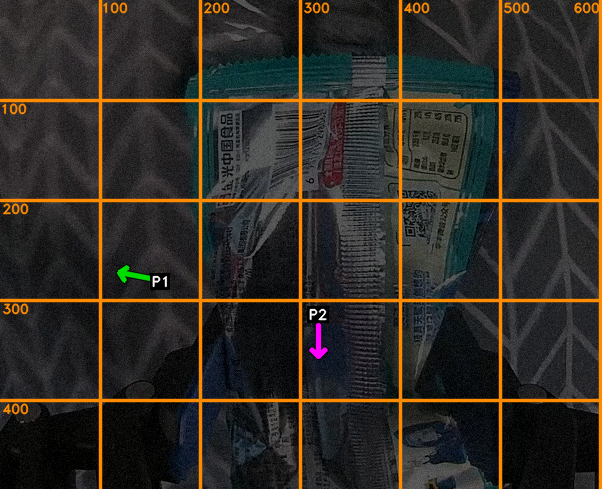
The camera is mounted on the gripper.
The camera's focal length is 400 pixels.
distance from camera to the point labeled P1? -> 13.6 cm
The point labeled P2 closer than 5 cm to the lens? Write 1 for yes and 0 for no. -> 0
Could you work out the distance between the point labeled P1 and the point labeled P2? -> 8.5 cm
